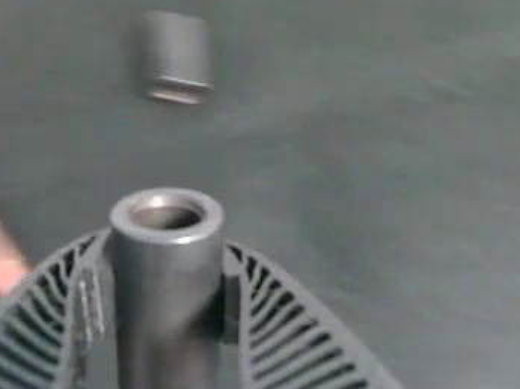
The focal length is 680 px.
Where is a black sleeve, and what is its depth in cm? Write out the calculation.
Location: (163, 311)
Edges: (115, 301), (214, 301)
Span in pixels = 214 − 115 = 99 px
Physical span ≈ 1.8 cm
Distance = focal length × physical span / span in pixels = 680 × 1.8 / 99 = 12.4 cm
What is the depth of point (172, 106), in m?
0.29
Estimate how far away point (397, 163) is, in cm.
27.4
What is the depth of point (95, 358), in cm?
25.0
